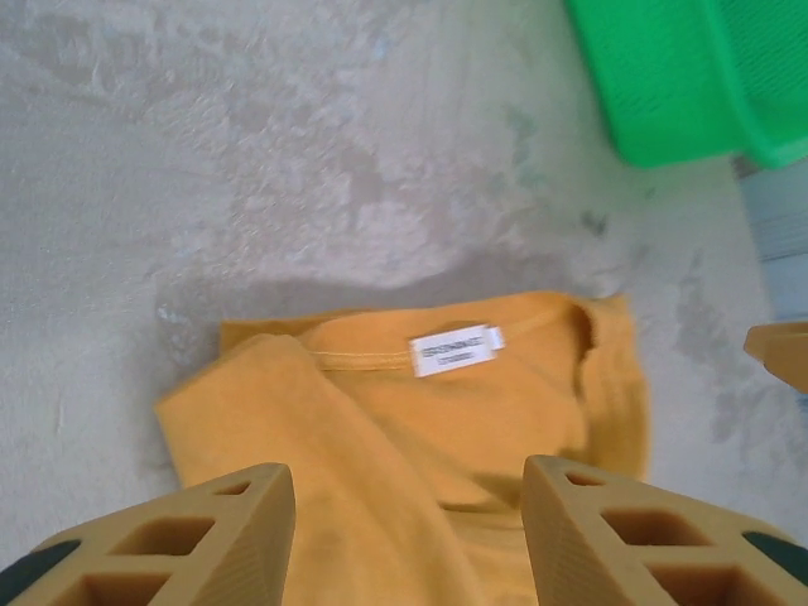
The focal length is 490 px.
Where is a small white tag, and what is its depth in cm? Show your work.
Location: (445, 352)
Endpoints: (448, 333), (456, 367)
Apparent span = sqrt((456 - 448)**2 + (367 - 333)**2) = 35 px
Actual span ~ 1.6 cm
Depth = focal length * actual span / apparent span = 490 * 1.6 / 35 = 22.4 cm
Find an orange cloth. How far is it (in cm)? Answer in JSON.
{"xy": [410, 530], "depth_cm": 17.5}
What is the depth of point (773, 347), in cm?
20.9
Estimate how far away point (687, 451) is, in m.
0.383
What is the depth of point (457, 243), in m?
0.272
